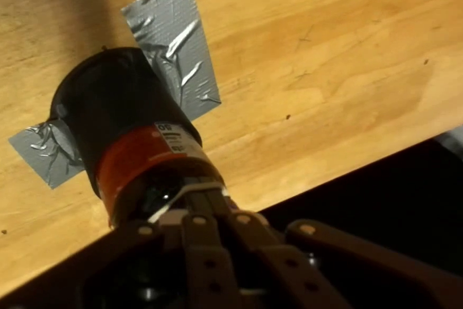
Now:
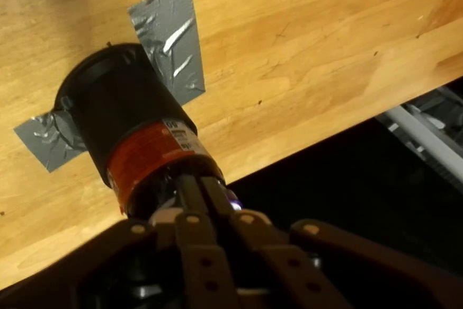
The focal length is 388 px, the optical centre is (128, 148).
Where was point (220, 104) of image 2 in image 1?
[240, 118]
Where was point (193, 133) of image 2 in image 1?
[193, 138]
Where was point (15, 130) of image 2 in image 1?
[10, 140]
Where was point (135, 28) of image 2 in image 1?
[132, 30]
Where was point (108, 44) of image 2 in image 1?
[104, 48]
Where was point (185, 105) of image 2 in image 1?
[198, 118]
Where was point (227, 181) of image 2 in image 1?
[259, 206]
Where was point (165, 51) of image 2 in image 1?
[168, 56]
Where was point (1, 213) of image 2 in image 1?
[3, 232]
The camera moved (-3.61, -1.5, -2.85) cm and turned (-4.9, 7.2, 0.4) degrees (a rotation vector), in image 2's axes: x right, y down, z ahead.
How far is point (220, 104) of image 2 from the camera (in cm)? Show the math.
Same point in image 1: (240, 118)
Lens distortion: small
With the camera's turn undone = (240, 118) rotated by (4.9, -7.2, -0.4) degrees = (189, 85)
Parallax in x = 189 - 220 = -31 px
Pixels from centre = 189 - 128 = 61 px
Depth = (focal length · move right - pixels from centre · move ahead) / parallax = (388 · (-3.61) - 61 · (-2.85)) / (-31) = (-1400.68 - (-173.85)) / (-31) = -1226.83 / (-31) = 39.6 cm
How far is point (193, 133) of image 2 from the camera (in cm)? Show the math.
Same point in image 1: (193, 138)
Lens distortion: small
With the camera's turn undone = (193, 138) rotated by (4.9, -7.2, -0.4) degrees = (144, 105)
Parallax in x = 144 - 193 = -49 px
Pixels from centre = 144 - 128 = 16 px
Depth = (focal length · move right - pixels from centre · move ahead) / parallax = (388 · (-3.61) - 16 · (-2.85)) / (-49) = (-1400.68 - (-45.6)) / (-49) = -1355.08 / (-49) = 27.7 cm
